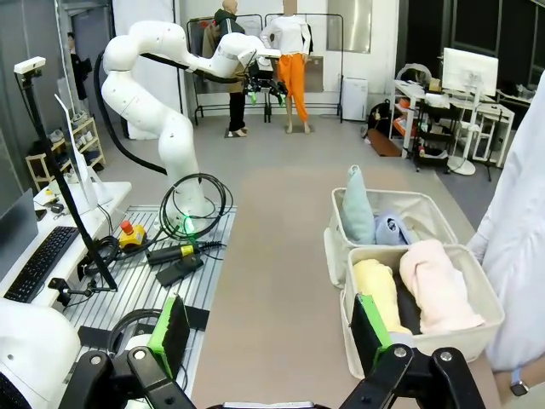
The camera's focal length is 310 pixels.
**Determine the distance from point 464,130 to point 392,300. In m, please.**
3.22 m

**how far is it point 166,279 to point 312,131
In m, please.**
3.42 m

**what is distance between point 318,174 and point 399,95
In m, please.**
2.79 m

